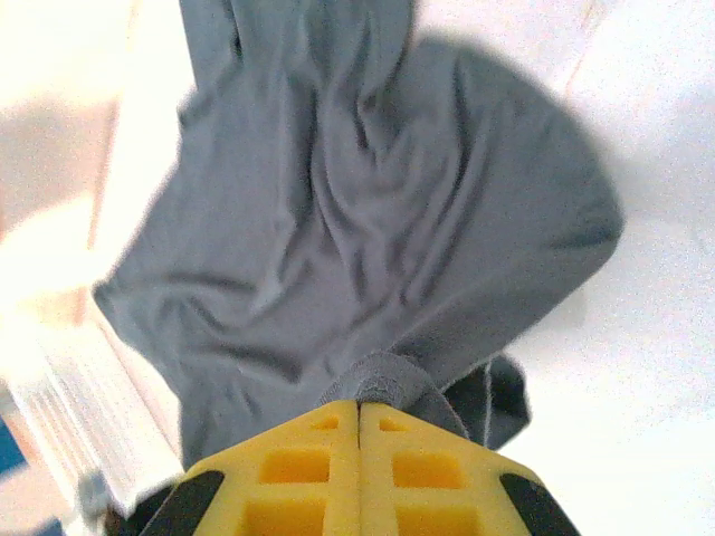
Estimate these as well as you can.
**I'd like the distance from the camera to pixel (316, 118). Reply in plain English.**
Looking through the camera, pixel (316, 118) is about 34.6 cm away.

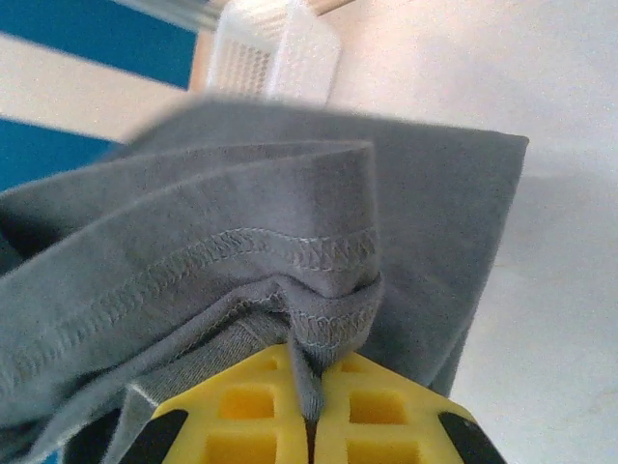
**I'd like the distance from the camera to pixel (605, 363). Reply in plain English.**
Looking through the camera, pixel (605, 363) is about 23.7 cm away.

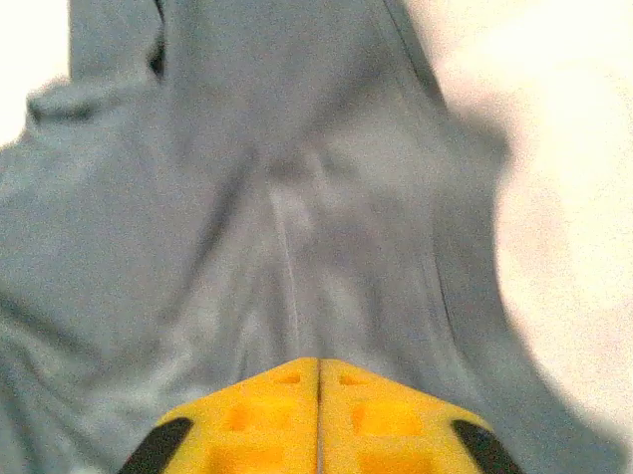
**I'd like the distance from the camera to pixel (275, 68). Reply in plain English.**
Looking through the camera, pixel (275, 68) is about 19.0 cm away.

